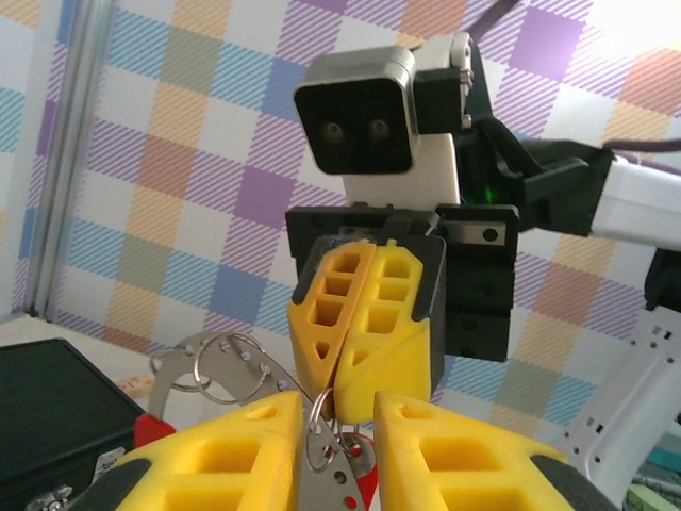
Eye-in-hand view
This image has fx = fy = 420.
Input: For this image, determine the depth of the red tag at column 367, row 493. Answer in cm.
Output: about 13.1 cm
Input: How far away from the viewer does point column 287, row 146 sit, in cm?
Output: about 68.6 cm
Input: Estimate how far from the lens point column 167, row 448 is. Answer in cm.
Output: about 6.7 cm
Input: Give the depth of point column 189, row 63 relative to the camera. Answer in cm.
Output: about 67.5 cm
